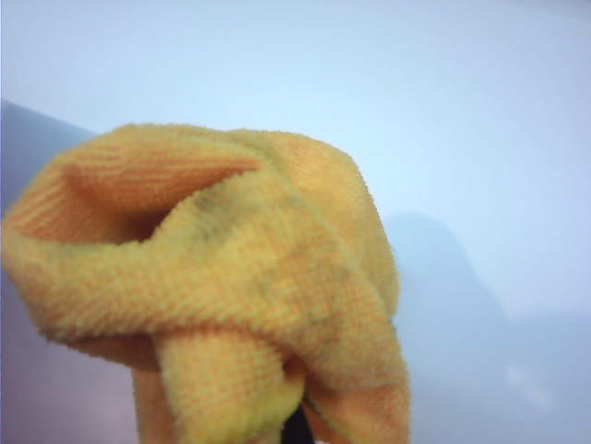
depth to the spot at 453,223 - 11in
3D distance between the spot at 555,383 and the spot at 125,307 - 10in
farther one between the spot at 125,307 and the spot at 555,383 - the spot at 555,383
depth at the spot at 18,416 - 11in
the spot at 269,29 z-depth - 13in
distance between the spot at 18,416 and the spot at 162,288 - 11in
